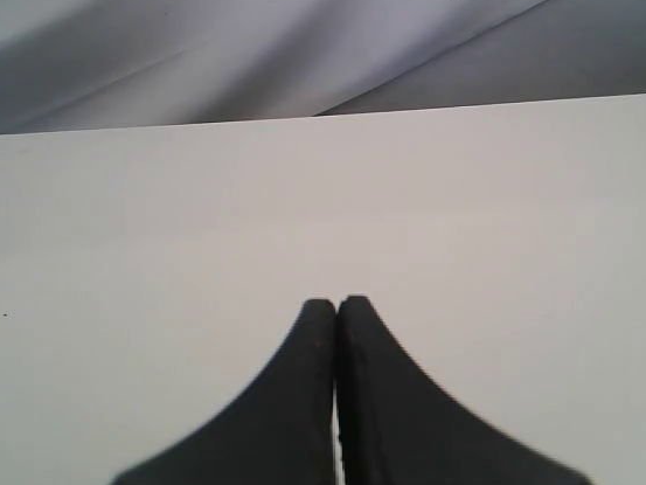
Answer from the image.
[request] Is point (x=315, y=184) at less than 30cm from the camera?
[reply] no
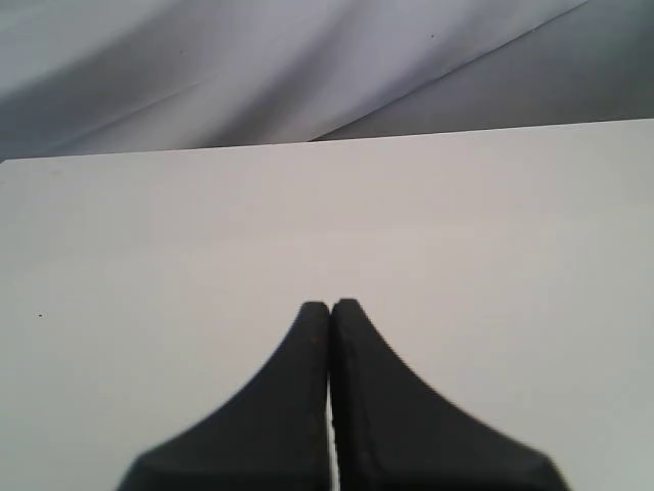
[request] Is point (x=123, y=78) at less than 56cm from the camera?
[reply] no
